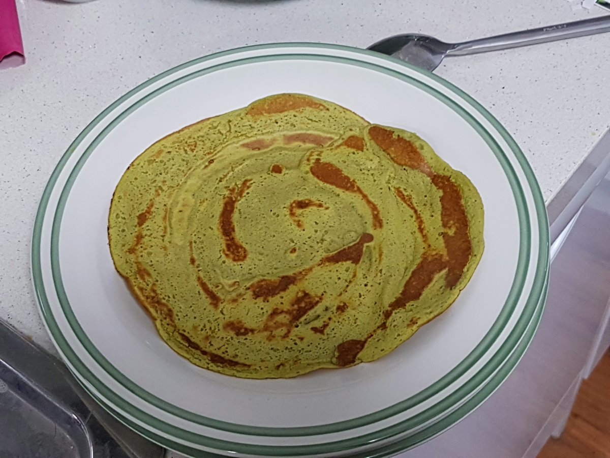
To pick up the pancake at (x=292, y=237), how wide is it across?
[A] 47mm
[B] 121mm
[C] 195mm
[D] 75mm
C
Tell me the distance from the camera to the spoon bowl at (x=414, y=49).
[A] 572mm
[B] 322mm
A
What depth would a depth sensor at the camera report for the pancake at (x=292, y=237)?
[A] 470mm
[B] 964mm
A
